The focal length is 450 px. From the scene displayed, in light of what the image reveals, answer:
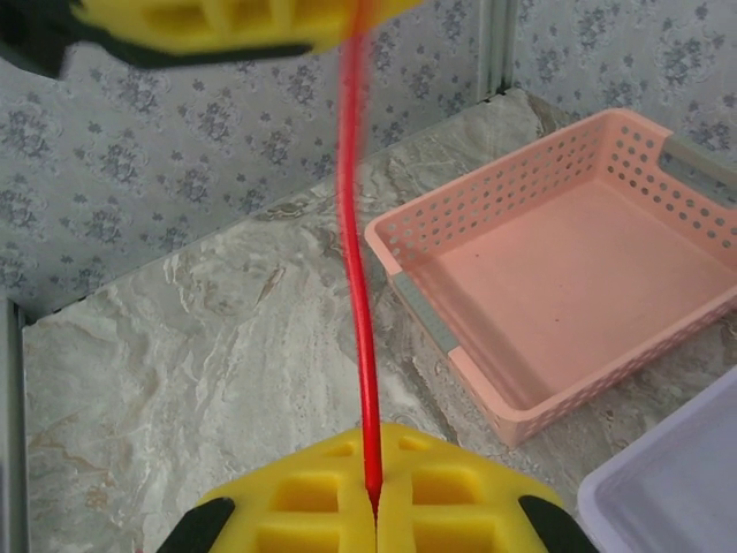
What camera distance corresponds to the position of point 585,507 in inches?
9.31

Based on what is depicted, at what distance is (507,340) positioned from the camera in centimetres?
39.4

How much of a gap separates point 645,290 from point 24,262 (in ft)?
2.168

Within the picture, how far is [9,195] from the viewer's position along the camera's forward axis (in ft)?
1.531

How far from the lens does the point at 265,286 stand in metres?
0.481

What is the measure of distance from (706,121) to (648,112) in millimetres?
64

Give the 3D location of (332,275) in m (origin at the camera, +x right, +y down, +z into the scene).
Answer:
(-0.040, -0.001, 0.475)

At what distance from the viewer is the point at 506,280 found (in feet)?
1.421

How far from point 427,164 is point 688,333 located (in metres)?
0.343

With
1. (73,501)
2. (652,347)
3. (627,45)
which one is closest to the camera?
(652,347)

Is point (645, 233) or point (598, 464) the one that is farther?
point (645, 233)

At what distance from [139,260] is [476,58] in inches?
21.93

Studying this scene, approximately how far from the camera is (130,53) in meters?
0.078

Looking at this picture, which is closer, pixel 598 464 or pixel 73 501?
pixel 598 464

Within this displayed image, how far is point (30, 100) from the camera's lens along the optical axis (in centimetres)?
42.4

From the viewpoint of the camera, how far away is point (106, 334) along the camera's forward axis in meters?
0.473

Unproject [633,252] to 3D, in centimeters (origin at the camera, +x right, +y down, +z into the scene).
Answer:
(25.4, -2.3, 42.9)

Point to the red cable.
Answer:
(351, 230)
